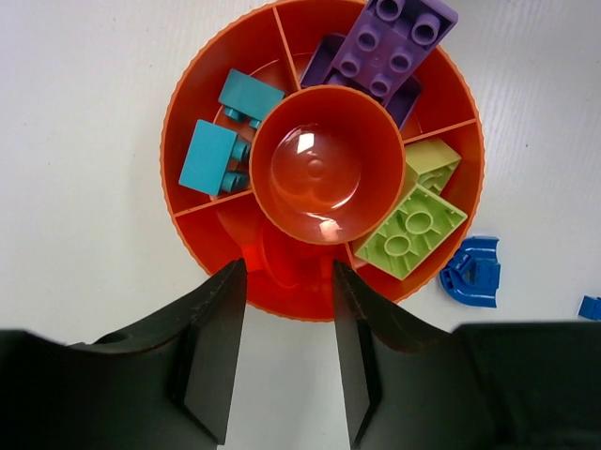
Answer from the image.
Q: Looking down the gripper's axis, how far ahead of the tips is the round orange tray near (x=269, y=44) in centimeters?
A: About 10.9 centimeters
Q: What's the horizontal offset of the round orange tray from the tool tip in this view in centimeters?
A: Left: 1.0 centimeters
